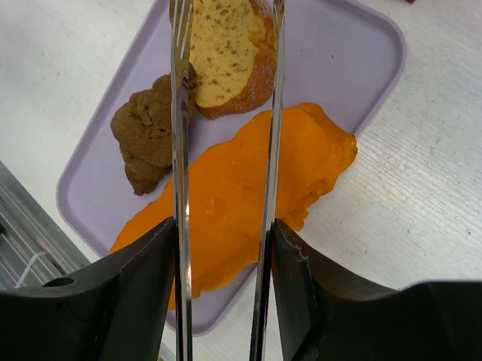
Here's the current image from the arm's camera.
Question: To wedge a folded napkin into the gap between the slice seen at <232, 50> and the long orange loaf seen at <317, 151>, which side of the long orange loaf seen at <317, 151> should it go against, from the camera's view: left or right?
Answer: left

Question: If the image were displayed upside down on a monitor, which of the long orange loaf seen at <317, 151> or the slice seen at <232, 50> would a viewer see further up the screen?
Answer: the long orange loaf

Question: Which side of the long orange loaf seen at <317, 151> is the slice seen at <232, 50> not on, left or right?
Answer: right

